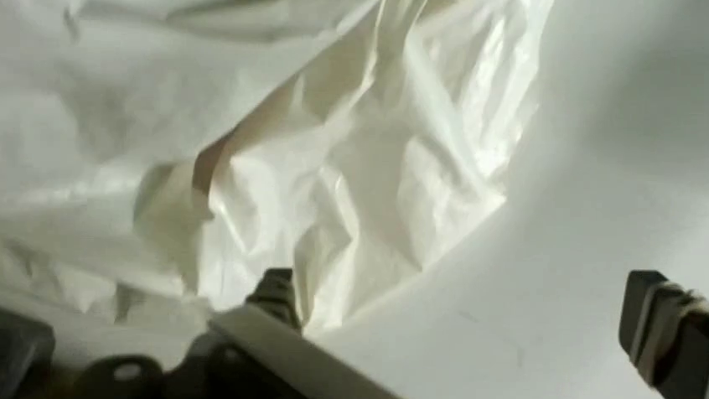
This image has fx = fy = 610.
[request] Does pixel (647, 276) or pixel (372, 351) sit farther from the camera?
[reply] My answer is pixel (372, 351).
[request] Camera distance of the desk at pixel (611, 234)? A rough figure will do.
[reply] Roughly 30 centimeters from the viewpoint.
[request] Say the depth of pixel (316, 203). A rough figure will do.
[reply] 29 centimeters from the camera.
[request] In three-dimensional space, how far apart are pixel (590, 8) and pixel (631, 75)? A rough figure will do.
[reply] Looks like 4 centimeters.
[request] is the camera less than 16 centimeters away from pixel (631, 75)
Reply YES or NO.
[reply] NO
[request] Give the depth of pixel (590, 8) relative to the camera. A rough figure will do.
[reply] I'd say 30 centimeters.
